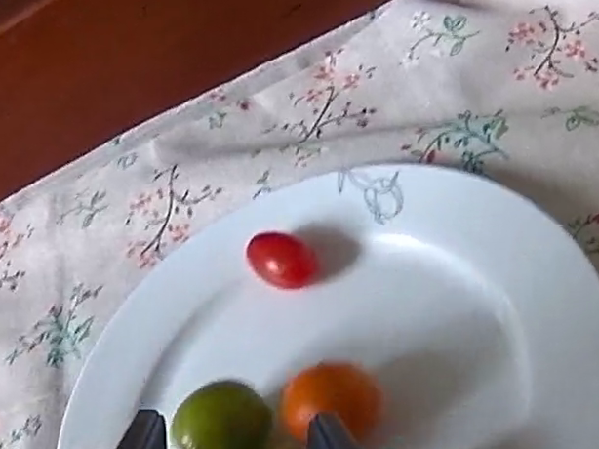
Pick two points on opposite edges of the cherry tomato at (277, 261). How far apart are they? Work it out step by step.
Actual size ≈ 2.7 cm
Edge pixels: (247, 261), (317, 261)
Size in the image = 317 - 247 = 70 px
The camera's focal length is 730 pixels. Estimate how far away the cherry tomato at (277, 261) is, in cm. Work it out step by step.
Distance = focal length * actual size / size in the image = 730 * 2.7 / 70 = 28.2 cm
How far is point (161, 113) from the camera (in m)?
0.388
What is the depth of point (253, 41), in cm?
36.2
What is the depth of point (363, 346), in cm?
25.0
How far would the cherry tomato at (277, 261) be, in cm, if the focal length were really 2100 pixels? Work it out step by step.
Distance = focal length * actual size / size in the image = 2100 * 2.7 / 70 = 81.0 cm
